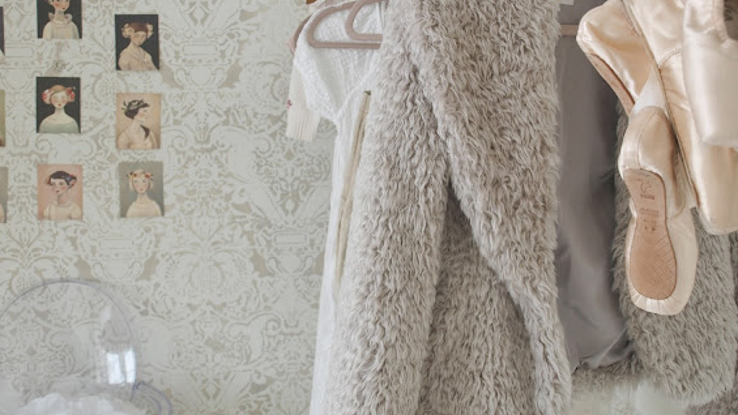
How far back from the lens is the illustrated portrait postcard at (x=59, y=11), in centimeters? 285.7 centimeters.
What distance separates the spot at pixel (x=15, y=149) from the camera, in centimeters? 287.1 centimeters.
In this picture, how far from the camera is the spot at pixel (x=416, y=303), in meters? 1.799 meters.
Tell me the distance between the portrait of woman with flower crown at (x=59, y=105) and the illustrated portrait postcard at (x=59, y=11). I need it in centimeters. 23.9 centimeters.
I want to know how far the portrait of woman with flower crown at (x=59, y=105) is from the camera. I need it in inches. 113.0 inches.
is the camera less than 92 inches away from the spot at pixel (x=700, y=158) Yes.
